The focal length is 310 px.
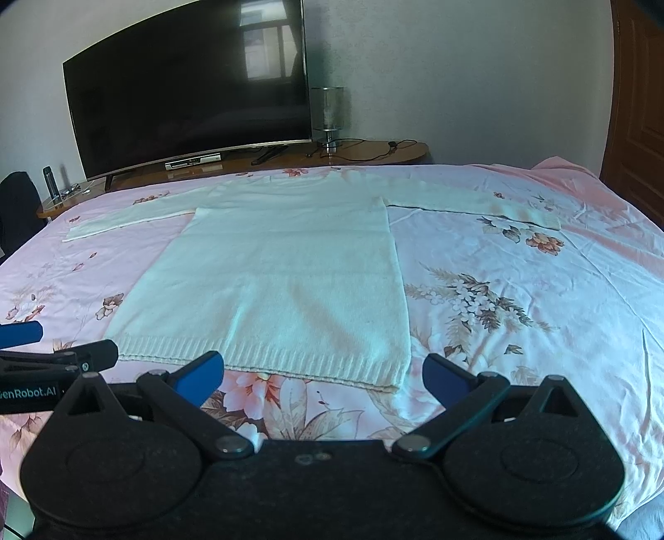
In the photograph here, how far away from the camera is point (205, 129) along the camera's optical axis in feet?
3.595

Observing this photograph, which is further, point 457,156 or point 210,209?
point 457,156

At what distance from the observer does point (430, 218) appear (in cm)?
51.4

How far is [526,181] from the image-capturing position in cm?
67.5

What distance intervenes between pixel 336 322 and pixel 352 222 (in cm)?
22.8

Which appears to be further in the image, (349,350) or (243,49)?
(243,49)

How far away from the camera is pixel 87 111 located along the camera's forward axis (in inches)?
37.99

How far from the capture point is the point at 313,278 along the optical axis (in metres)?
0.386

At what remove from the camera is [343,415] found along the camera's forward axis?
23.7 centimetres

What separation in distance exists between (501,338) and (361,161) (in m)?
0.918

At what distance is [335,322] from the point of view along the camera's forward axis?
1.058ft

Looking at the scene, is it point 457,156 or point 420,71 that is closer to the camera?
point 420,71

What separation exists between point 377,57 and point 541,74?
85.8 centimetres

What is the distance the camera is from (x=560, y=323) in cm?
29.5

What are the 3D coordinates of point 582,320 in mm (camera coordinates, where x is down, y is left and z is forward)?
(49, -329, 292)

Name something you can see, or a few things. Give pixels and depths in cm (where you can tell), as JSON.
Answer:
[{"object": "cream knitted sweater", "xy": [273, 273], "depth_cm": 39.6}, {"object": "brown door", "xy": [639, 108]}, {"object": "pink floral bedsheet", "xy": [518, 290], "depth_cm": 34.9}]

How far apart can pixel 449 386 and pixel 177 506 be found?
0.338 feet

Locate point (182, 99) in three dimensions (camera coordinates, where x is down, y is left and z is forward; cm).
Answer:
(-74.1, 58.0, 100.4)
